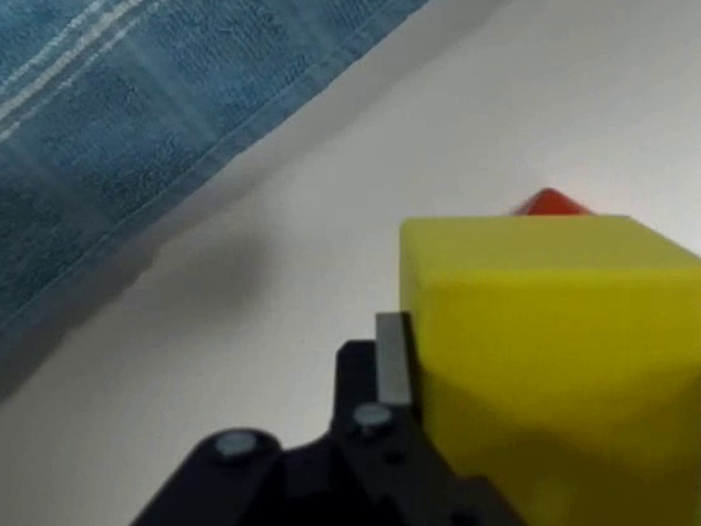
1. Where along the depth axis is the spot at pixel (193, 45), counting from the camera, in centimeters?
27.9 centimeters
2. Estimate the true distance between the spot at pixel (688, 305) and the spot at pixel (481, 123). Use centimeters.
18.3 centimeters
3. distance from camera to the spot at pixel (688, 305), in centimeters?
14.0 centimeters
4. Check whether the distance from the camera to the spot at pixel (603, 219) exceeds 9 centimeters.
yes
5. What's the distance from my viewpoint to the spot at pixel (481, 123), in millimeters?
313 millimeters
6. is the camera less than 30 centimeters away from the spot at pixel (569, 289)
yes
